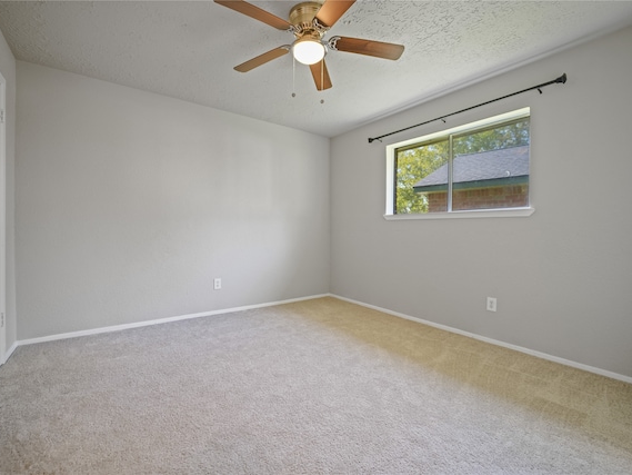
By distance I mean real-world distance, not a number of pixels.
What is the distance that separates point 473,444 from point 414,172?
276 centimetres

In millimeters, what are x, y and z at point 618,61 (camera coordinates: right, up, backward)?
(2037, 1189, -2109)

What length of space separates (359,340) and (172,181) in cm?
249

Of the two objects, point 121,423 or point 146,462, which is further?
point 121,423

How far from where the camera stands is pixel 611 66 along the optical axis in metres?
2.13

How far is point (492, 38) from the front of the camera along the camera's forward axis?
7.19ft

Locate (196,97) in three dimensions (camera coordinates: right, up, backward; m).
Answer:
(-1.27, 1.48, -3.08)

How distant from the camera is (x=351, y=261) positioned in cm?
417

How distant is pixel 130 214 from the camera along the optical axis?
9.44ft

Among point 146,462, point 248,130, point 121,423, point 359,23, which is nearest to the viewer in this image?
point 146,462

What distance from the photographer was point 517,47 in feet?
7.52

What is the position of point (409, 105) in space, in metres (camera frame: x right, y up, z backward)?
(1.02, 1.46, -3.33)

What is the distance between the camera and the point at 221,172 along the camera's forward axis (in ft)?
11.4

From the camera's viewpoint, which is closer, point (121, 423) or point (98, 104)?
point (121, 423)

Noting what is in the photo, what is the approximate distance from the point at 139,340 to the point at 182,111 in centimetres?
235

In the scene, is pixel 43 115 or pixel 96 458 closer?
pixel 96 458

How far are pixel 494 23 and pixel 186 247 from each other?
327 cm

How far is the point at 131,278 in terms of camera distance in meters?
2.90

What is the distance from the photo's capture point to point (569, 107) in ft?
7.57

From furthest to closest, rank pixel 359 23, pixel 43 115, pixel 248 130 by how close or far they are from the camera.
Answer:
1. pixel 248 130
2. pixel 43 115
3. pixel 359 23

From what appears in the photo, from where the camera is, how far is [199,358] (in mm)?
2267

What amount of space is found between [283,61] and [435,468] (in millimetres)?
2778

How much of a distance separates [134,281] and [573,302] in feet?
12.4
